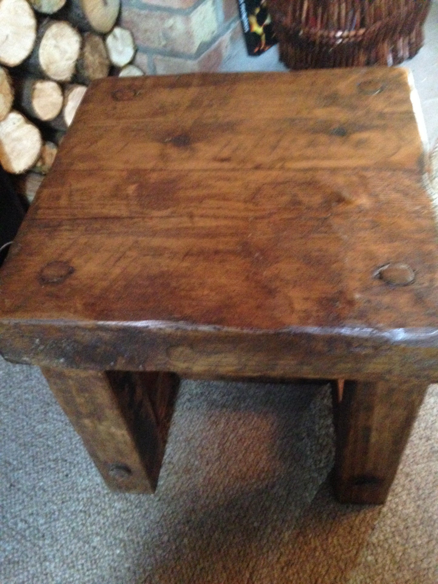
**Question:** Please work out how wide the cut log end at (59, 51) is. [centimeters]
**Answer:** 8 centimeters

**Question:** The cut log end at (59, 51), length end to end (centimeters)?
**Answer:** 12 centimeters

